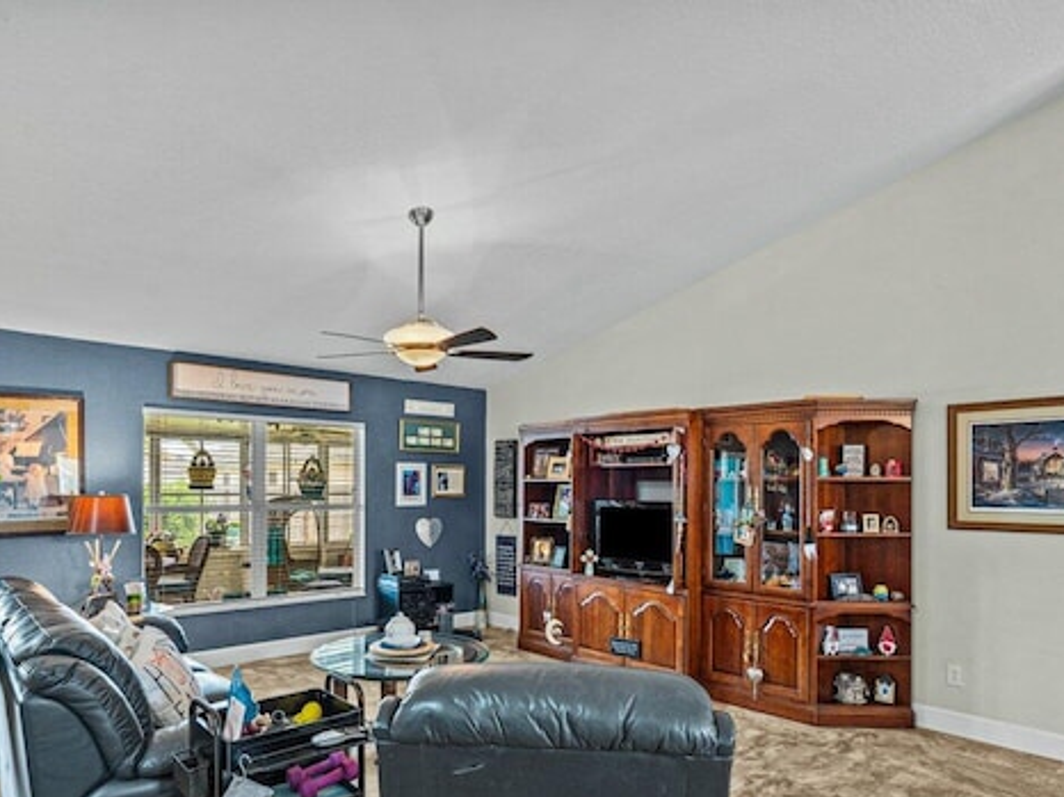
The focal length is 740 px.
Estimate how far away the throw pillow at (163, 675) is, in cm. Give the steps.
Endpoints: (143, 626), (185, 719)
Physical size ≈ 36.6 cm
Size in the image = sqrt((185 - 143)^2 + (719 - 626)^2) = 102 px
Depth = focal length * physical size / size in the image = 740 * 36.6 / 102 = 265.5 cm
